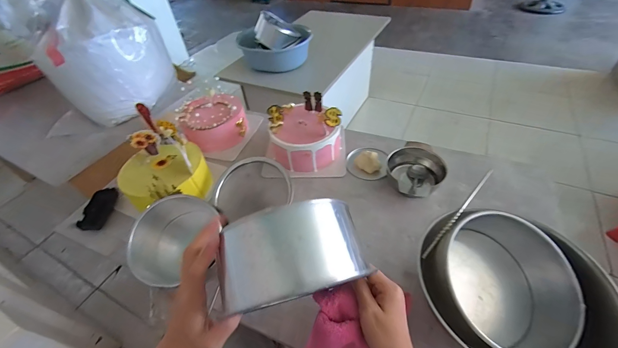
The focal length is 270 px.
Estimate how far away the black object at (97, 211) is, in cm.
62.7
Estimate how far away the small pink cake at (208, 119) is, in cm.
76.5
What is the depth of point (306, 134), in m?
0.61
